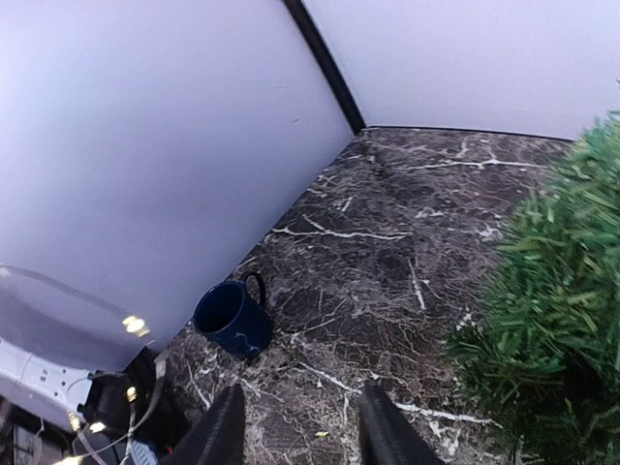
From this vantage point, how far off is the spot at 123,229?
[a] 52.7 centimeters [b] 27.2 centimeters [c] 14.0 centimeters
[a]
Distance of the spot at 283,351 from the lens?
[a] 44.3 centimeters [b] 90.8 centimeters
[a]
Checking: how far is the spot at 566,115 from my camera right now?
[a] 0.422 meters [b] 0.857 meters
[a]
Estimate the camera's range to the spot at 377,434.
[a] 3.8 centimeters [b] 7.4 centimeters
[b]
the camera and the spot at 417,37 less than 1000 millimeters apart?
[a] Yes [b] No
[a]
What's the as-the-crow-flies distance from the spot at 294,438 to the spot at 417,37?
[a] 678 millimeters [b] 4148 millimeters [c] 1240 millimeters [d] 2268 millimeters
[a]
